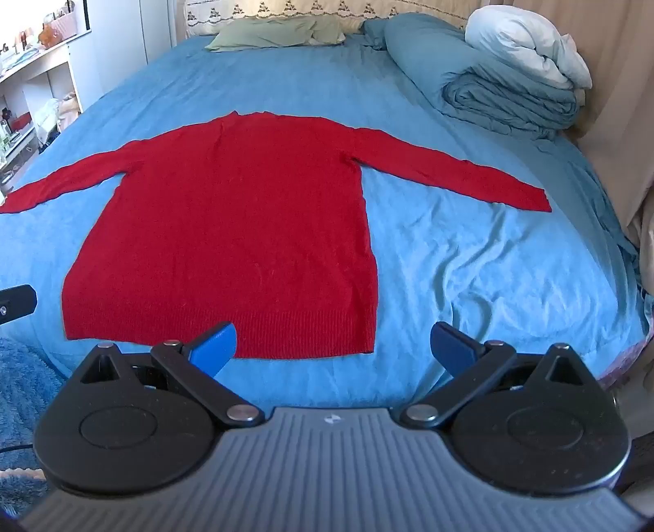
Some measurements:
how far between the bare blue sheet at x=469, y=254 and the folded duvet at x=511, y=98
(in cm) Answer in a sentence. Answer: The distance separating the bare blue sheet at x=469, y=254 and the folded duvet at x=511, y=98 is roughly 53.1 centimetres.
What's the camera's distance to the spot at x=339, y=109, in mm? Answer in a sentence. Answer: The distance between the lens and the spot at x=339, y=109 is 683 millimetres.
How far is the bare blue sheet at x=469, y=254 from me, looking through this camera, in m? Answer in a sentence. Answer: From where the picture was taken, the bare blue sheet at x=469, y=254 is about 0.407 metres away.
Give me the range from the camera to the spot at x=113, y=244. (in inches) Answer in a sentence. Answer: The distance from the camera to the spot at x=113, y=244 is 14.5 inches.
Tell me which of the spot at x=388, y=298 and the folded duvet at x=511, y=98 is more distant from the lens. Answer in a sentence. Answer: Checking the spot at x=388, y=298 against the folded duvet at x=511, y=98, the farther from the camera turns out to be the folded duvet at x=511, y=98.
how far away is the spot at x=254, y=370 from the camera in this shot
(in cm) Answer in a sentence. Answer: The spot at x=254, y=370 has a depth from the camera of 28.8 centimetres.
